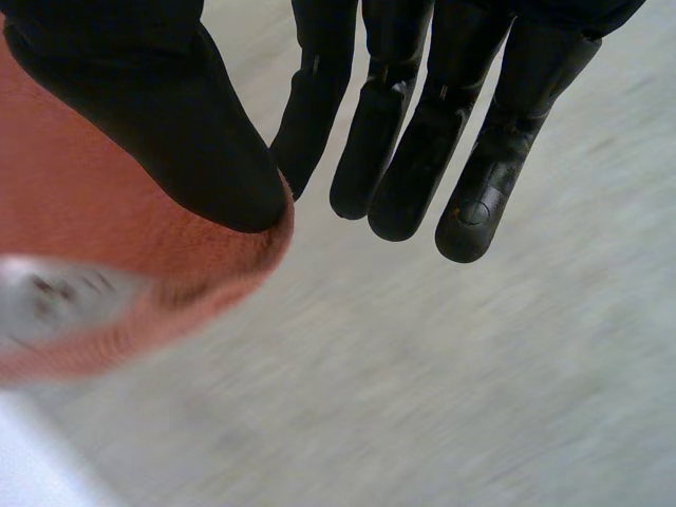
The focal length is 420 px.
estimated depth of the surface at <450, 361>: 556 mm.
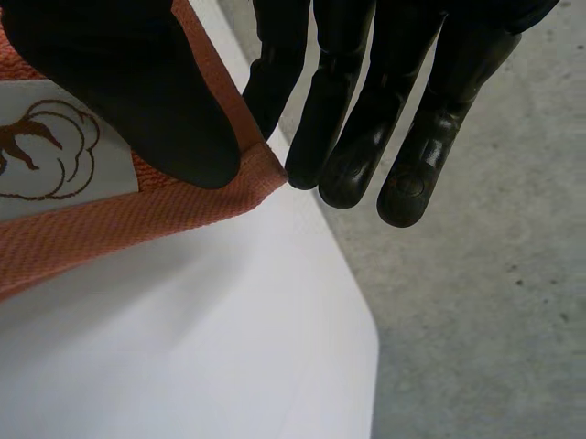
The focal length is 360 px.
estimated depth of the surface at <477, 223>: 490 mm.
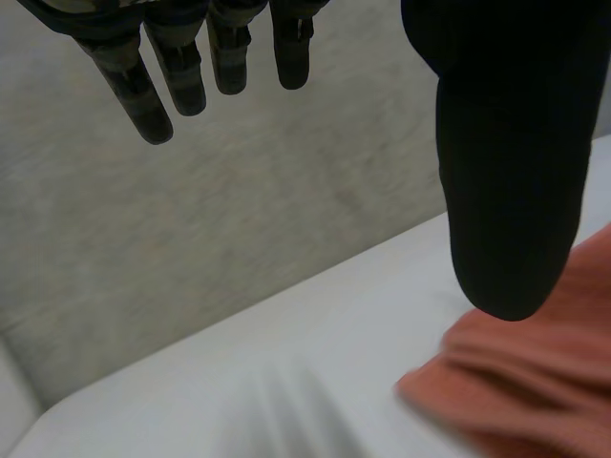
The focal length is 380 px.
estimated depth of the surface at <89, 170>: 580 mm.
